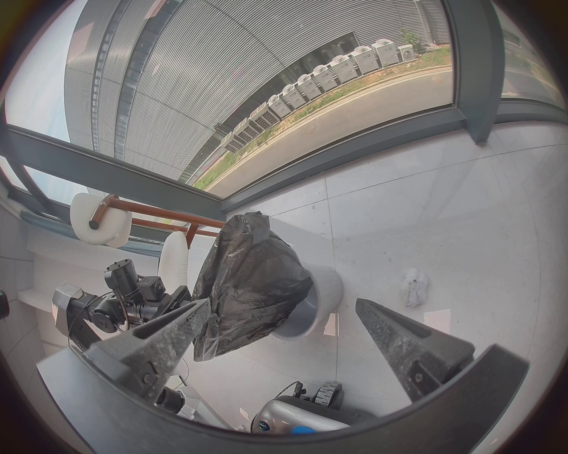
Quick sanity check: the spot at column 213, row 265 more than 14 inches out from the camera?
No

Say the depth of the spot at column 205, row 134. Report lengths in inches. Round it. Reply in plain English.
The spot at column 205, row 134 lies at roughly 21 inches from the camera.

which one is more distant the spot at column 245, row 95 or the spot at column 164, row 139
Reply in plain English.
Of the spot at column 245, row 95 and the spot at column 164, row 139, the one sitting further away is the spot at column 164, row 139.

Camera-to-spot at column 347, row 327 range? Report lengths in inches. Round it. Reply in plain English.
From the viewpoint of this photo, the spot at column 347, row 327 is 18 inches away.

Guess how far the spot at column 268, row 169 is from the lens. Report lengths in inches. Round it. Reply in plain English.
From where the picture was taken, the spot at column 268, row 169 is about 31 inches away.

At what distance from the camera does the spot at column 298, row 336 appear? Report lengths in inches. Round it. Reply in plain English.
From the look of it, the spot at column 298, row 336 is 13 inches from the camera.

